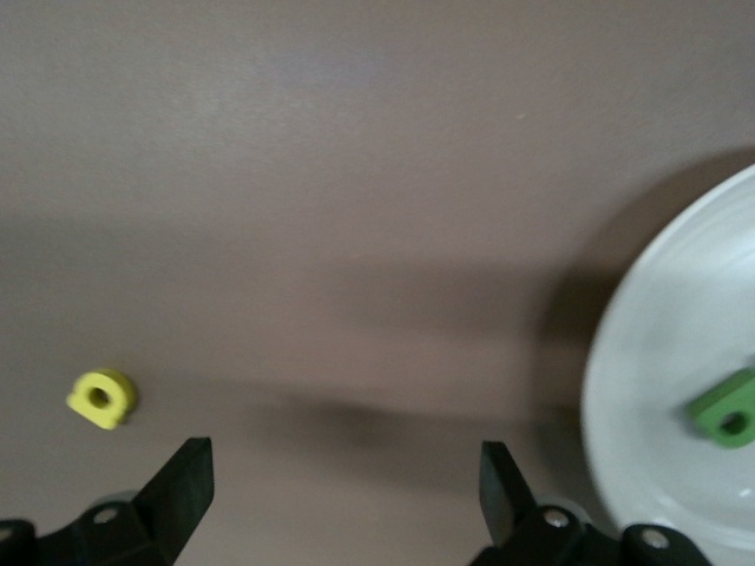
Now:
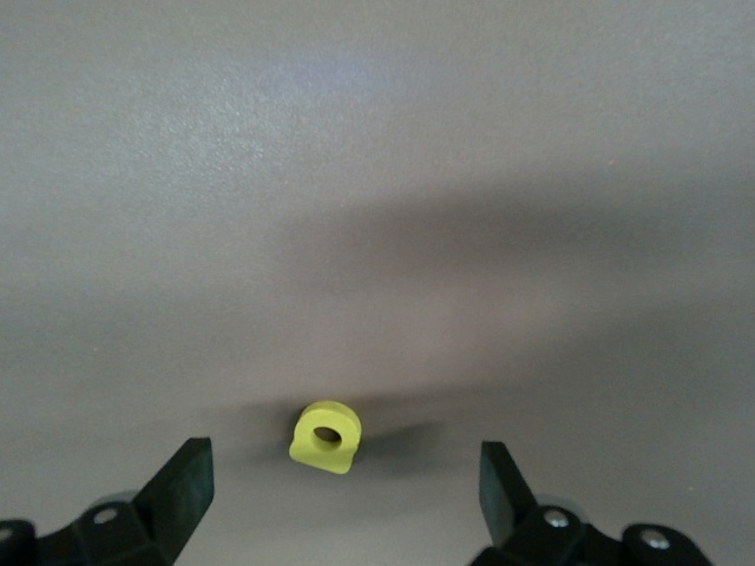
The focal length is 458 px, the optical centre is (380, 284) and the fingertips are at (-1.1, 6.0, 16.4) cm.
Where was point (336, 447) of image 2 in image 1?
[107, 407]
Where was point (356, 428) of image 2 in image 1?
[125, 394]
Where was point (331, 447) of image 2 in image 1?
[103, 406]
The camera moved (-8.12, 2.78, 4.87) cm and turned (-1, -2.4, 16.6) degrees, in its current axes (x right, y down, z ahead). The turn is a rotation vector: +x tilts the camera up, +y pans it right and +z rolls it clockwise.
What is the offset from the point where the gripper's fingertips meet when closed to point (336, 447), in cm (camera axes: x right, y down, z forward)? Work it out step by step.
In image 1: (107, 407)
Lens distortion: small
Without the rotation = (107, 407) rotated by (1, 2.4, -16.6) degrees = (177, 464)
Shift in x = 177 - 336 = -159 px
Pixels from centre = 177 - 380 = -203 px
Depth = (focal length * move right - pixels from centre * move ahead) / shift = (458 * (-8.12) - (-203) * 4.87) / (-159) = (-3718.96 - (-988.61)) / (-159) = -2730.35 / (-159) = 17.2 cm
Right of the camera = (x - centre x) * depth / focal length = (336 - 380) * 17.2 / 458 = -1.7 cm
Down from the camera = (y - centre y) * depth / focal length = (447 - 284) * 17.2 / 458 = 6.1 cm
Offset = (right, down, depth) - fingertips = (-1.7, 6.1, 17.2) - (-1.1, 6.0, 16.4) = (-0.6, 0.1, 0.8) cm
Would the fingertips close on that exact spot? maybe
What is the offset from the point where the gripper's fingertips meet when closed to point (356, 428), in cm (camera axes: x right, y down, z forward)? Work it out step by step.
In image 1: (125, 394)
Lens distortion: small
Without the rotation = (125, 394) rotated by (1, 2.4, -16.6) degrees = (190, 447)
Shift in x = 190 - 356 = -166 px
Pixels from centre = 190 - 380 = -190 px
Depth = (focal length * move right - pixels from centre * move ahead) / shift = (458 * (-8.12) - (-190) * 4.87) / (-166) = (-3718.96 - (-925.3)) / (-166) = -2793.66 / (-166) = 16.8 cm
Right of the camera = (x - centre x) * depth / focal length = (356 - 380) * 16.8 / 458 = -0.9 cm
Down from the camera = (y - centre y) * depth / focal length = (428 - 284) * 16.8 / 458 = 5.3 cm
Offset = (right, down, depth) - fingertips = (-0.9, 5.3, 16.8) - (-1.1, 6.0, 16.4) = (0.2, -0.7, 0.4) cm
Would the fingertips close on that exact spot? maybe
